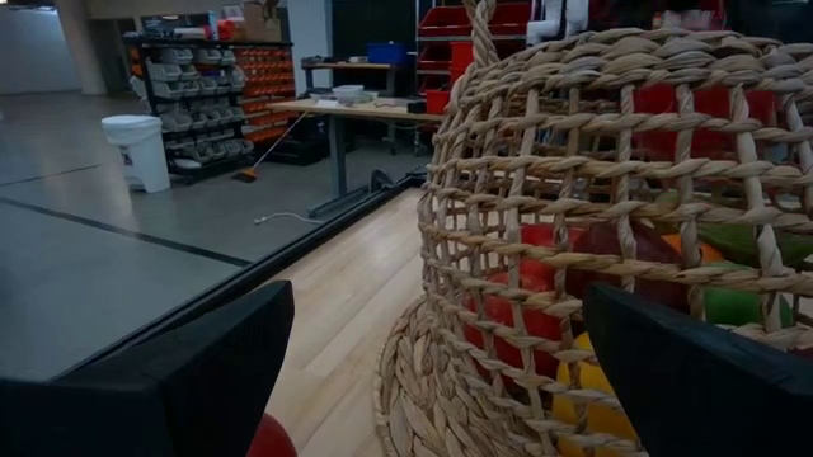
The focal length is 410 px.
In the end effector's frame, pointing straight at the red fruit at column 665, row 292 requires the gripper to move down.
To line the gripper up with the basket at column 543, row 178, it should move 0.056 meters right and 0.010 meters up.
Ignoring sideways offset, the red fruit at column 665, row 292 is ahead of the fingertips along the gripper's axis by 0.059 meters.
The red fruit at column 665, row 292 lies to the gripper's right.
